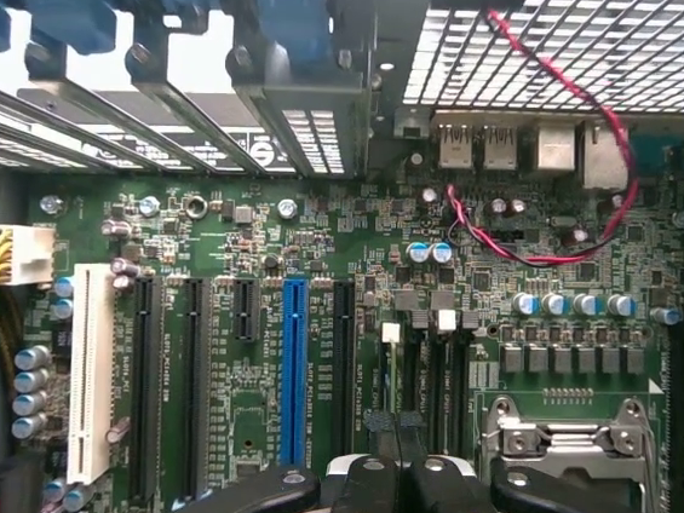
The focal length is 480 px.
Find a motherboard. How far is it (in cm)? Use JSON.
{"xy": [276, 311], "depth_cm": 20.4}
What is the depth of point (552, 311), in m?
0.20
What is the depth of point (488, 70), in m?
0.14
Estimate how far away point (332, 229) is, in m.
0.21
